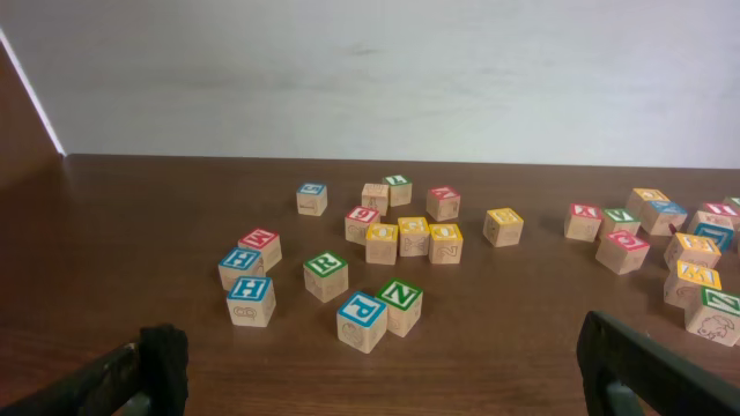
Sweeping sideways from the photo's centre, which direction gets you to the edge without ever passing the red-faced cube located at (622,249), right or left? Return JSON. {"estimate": "left"}
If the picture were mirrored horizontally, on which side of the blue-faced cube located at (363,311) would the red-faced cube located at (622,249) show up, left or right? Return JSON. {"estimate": "left"}
